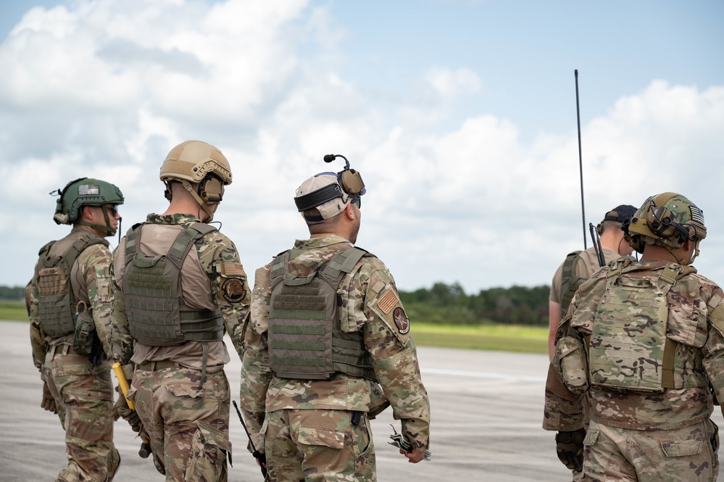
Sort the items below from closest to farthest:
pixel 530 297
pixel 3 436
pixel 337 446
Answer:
pixel 337 446, pixel 3 436, pixel 530 297

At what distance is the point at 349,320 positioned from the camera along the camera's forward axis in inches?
174

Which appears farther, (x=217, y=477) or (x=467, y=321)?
(x=467, y=321)

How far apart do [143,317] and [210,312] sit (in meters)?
0.42

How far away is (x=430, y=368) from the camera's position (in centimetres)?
1964

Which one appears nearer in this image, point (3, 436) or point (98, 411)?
point (98, 411)

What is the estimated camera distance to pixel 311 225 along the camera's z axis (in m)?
4.77

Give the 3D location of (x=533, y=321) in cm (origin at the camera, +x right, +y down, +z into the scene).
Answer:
(861, 403, 4234)

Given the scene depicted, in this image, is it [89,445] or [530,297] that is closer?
[89,445]

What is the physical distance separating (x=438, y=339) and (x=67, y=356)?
2550cm

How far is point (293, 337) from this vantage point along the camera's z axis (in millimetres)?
4523

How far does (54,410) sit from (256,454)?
3524 mm

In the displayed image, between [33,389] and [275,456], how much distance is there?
40.2 ft

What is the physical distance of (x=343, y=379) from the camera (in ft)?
14.7

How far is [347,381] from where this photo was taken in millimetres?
4473

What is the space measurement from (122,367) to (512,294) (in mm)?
41643

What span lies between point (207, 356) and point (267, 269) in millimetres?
851

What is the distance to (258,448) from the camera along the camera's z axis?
4.74m

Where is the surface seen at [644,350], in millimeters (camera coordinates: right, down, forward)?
(1527, 591, 4562)

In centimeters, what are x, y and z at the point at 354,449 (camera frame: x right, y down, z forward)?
(-4, 108, 439)

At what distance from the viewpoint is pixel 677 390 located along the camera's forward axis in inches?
180

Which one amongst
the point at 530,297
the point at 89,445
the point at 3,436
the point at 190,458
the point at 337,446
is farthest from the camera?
the point at 530,297

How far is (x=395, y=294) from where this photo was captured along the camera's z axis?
4.52 m
